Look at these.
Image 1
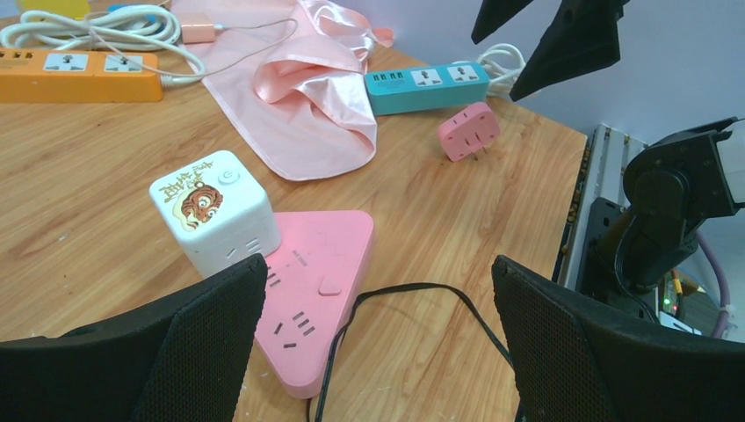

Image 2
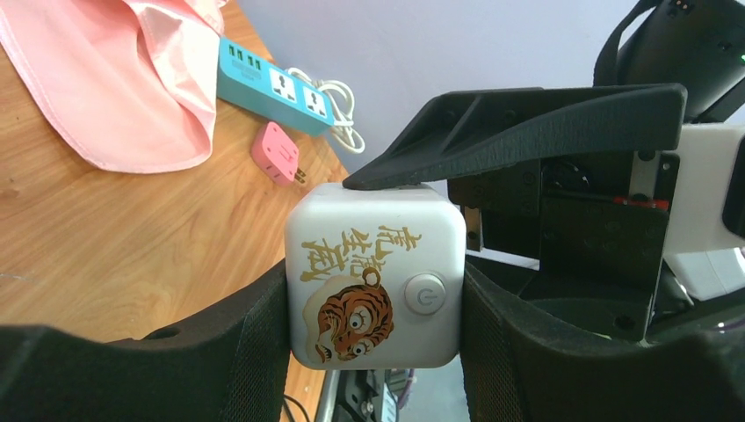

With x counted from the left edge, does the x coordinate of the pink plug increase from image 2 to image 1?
yes
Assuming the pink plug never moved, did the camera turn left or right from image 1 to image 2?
right
